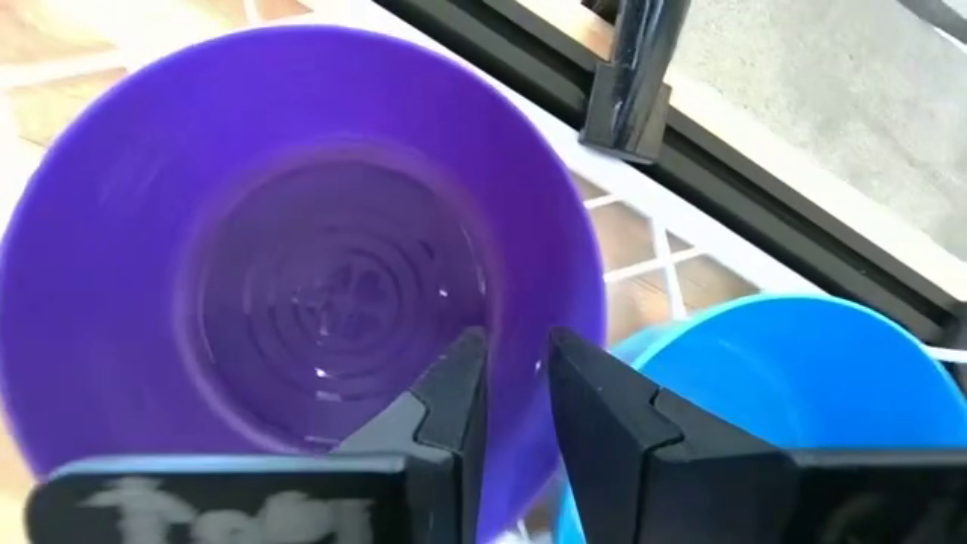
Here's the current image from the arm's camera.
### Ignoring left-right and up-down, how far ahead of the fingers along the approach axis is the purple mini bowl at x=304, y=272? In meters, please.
About 0.034 meters

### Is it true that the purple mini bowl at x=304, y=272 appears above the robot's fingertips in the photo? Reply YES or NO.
YES

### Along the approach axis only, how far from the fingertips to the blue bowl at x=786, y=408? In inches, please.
About 1.6 inches

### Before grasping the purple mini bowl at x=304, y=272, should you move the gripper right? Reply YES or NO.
NO

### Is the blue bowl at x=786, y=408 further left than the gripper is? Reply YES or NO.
NO

